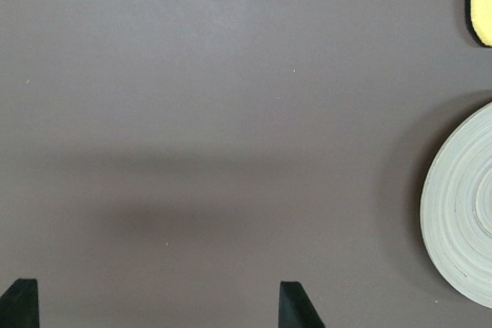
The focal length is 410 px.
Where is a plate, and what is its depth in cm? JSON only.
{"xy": [470, 209], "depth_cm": 52.8}
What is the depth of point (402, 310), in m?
0.57
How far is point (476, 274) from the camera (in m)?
0.54
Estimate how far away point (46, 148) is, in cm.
52.8
